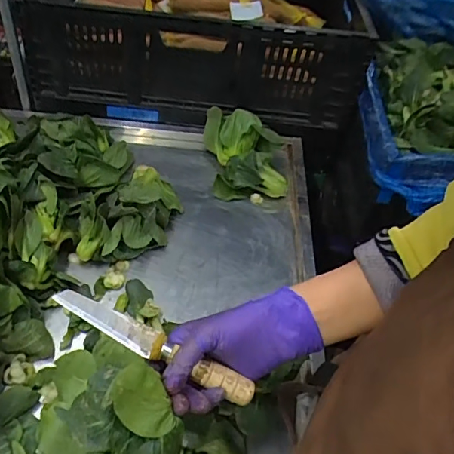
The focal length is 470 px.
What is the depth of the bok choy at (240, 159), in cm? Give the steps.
Edges: (241, 108), (241, 199)
Physical size across the line of sight ≈ 16.0 cm
Size in pixels = 199 - 108 = 91 px
Distance from the camera = focal length * physical size / size in pixels = 470 * 16.0 / 91 = 82.6 cm
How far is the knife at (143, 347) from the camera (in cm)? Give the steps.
Edges: (53, 294), (253, 397)
Physical size across the line of sight ≈ 21.3 cm
Size in pixels = sqrt((253 - 53)^2 + (397 - 294)^2) = 225 px
Distance from the camera = focal length * physical size / size in pixels = 470 * 21.3 / 225 = 44.5 cm
